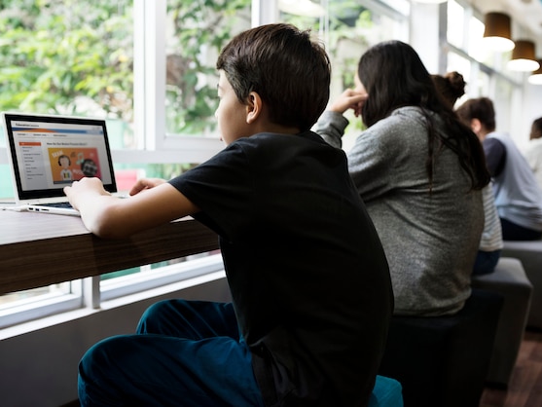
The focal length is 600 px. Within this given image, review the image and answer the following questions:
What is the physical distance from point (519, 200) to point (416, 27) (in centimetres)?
190

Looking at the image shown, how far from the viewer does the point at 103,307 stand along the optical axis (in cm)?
195

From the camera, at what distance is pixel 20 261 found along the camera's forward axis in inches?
32.5

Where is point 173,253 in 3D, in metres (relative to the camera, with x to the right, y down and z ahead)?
(-0.17, 0.09, 1.08)

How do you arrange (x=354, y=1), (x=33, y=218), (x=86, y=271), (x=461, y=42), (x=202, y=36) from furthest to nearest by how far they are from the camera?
1. (x=461, y=42)
2. (x=354, y=1)
3. (x=202, y=36)
4. (x=33, y=218)
5. (x=86, y=271)

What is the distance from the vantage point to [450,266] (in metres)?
1.69

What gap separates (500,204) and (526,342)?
76 centimetres

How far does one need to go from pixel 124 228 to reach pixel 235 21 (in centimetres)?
210

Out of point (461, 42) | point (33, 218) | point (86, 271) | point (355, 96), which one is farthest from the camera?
point (461, 42)

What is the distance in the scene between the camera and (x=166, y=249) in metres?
1.06

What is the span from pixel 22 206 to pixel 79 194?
24cm

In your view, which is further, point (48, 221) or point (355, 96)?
point (355, 96)

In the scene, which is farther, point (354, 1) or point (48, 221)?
point (354, 1)

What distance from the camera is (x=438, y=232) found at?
166 cm

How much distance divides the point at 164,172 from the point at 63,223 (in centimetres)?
140

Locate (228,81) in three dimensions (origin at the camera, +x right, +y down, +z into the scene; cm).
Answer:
(-8, -22, 108)

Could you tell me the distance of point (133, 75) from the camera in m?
2.32

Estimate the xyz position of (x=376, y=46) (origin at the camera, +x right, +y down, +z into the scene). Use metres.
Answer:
(0.32, -0.48, 1.84)

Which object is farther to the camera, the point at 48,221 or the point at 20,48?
the point at 20,48

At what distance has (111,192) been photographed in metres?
1.60

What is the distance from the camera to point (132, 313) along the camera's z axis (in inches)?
80.0

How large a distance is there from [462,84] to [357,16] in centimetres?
191

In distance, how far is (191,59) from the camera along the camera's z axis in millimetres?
2609
